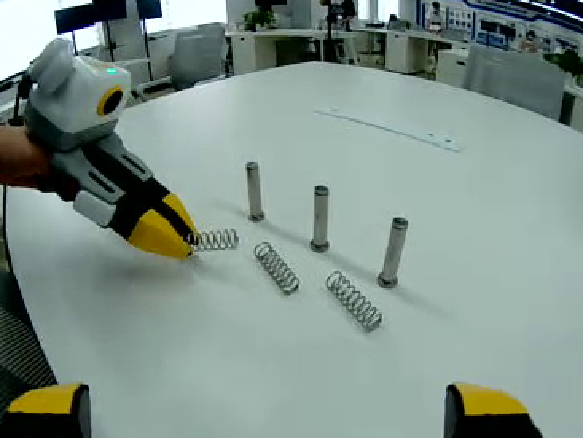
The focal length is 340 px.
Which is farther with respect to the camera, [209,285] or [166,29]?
[166,29]

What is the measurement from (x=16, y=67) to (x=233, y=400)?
15.271 ft

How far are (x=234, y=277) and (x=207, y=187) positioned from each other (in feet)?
0.542

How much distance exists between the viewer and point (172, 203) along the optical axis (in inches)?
10.69

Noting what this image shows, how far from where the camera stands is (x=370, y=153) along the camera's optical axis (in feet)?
1.560

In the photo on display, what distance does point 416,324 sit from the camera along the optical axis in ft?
0.744

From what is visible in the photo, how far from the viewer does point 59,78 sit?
0.595 ft

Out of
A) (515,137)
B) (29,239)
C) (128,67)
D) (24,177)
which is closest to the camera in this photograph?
(24,177)

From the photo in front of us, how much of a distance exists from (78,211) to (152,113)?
0.568 meters

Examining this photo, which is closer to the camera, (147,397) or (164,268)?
(147,397)

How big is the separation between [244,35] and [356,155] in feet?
11.951

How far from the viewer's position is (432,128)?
58.1 cm

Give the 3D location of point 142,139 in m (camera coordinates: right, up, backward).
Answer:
(-0.268, 0.148, -0.556)

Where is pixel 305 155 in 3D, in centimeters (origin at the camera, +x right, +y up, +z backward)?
(2.0, 9.0, -46.9)

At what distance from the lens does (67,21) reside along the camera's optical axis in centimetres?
286.7

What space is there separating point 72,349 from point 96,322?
0.102 ft

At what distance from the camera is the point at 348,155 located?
1.541 feet

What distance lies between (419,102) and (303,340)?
2.302ft

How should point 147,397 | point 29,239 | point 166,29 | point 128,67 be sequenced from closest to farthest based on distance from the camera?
point 147,397, point 29,239, point 128,67, point 166,29

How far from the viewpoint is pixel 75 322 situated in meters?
0.221

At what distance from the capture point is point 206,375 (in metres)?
0.194

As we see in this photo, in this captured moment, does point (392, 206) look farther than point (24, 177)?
Yes

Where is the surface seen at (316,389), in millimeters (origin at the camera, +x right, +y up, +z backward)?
(16, -104, -187)
